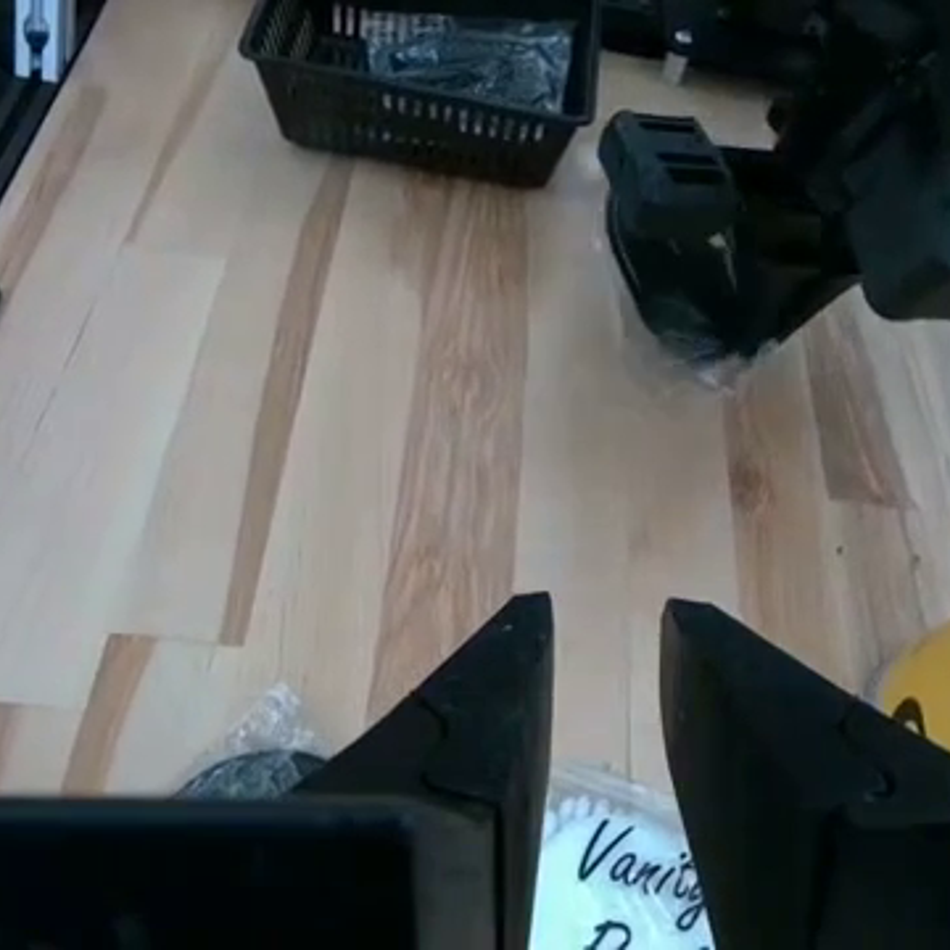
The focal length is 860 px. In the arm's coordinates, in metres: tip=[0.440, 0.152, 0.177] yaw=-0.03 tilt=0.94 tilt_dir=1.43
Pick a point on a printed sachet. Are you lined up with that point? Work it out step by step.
Printed sachet: at (602, 872)
Spot straight below the gripper: (467, 861)
Error right in the picture: about 0.037 m
Error up in the picture: about -0.006 m
Picture right, in the arm's axes = (cos(yaw), sin(yaw)) = (cos(-0.03), sin(-0.03)) = (1.000, -0.030)
Picture up, in the arm's axes = (-sin(yaw), cos(yaw)) = (0.030, 1.000)
Move = error right * picture right + error up * picture up = 0.037 * (1.000, -0.030) + (-0.006) * (0.030, 1.000) = (0.037, -0.007) m
Goal = tip + move = (0.440, 0.152) + (0.037, -0.007) = (0.477, 0.145) m
Length of the move = sqrt(0.037^2 + (-0.007)^2) = 0.038 m
Lined up (within 0.02 m)? 0.038 >= 0.02, so no
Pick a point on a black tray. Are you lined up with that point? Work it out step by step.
Black tray: at (418, 120)
Spot straight below the gripper: (467, 861)
Error right in the picture: about -0.039 m
Error up in the picture: about 0.301 m
Picture right, in the arm's axes = (cos(yaw), sin(yaw)) = (cos(-0.03), sin(-0.03)) = (1.000, -0.030)
Picture up, in the arm's axes = (-sin(yaw), cos(yaw)) = (0.030, 1.000)
Move = error right * picture right + error up * picture up = -0.039 * (1.000, -0.030) + 0.301 * (0.030, 1.000) = (-0.030, 0.302) m
Goal = tip + move = (0.440, 0.152) + (-0.030, 0.302) = (0.410, 0.454) m
Length of the move = sqrt((-0.030)^2 + 0.302^2) = 0.303 m
Lined up (within 0.02 m)? 0.303 >= 0.02, so no
